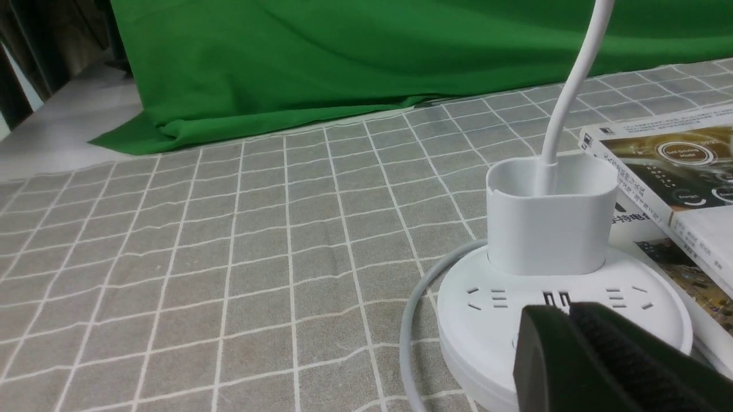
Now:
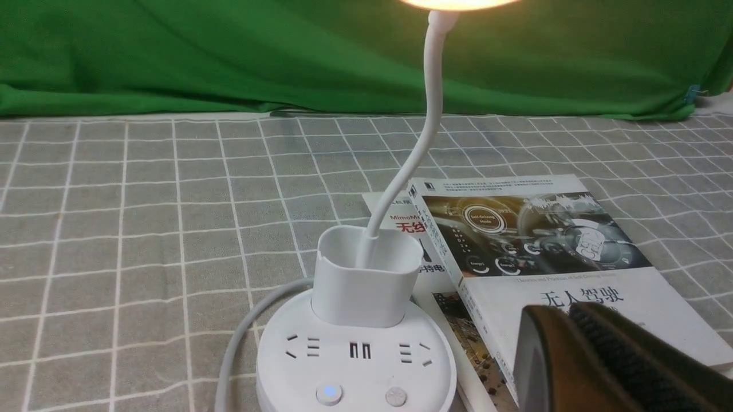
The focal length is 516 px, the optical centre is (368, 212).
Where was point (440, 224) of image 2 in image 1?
[629, 164]
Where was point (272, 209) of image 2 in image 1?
[429, 186]
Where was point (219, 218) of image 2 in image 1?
[377, 200]
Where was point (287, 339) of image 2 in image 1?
[468, 292]
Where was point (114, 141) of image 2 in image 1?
[274, 152]
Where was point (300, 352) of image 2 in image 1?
[485, 304]
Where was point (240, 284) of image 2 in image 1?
[408, 255]
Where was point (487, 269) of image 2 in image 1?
[703, 200]
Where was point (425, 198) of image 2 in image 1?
[604, 142]
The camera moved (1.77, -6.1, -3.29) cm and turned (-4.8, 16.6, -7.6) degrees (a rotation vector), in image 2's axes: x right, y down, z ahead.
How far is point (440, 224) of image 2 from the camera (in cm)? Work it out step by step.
Same point in image 1: (629, 164)
Lens distortion: small
Corrected for the turn = (629, 164) rotated by (4.8, -16.6, 7.6) degrees = (469, 149)
Shift in y = 149 - 224 = -75 px
Pixels from centre = 149 - 212 = -63 px
Depth = (focal length * move down - pixels from centre * move ahead) / shift = (516 * (-6.1) - (-63) * (-3.29)) / (-75) = (-3147.6 - 207.27) / (-75) = -3354.87 / (-75) = 44.7 cm
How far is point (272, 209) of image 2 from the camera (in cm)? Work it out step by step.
Same point in image 1: (429, 186)
Lens distortion: small
Corrected for the turn = (429, 186) rotated by (4.8, -16.6, 7.6) degrees = (284, 140)
Shift in y = 140 - 209 = -69 px
Pixels from centre = 140 - 212 = -72 px
Depth = (focal length * move down - pixels from centre * move ahead) / shift = (516 * (-6.1) - (-72) * (-3.29)) / (-69) = (-3147.6 - 236.88) / (-69) = -3384.48 / (-69) = 49.1 cm
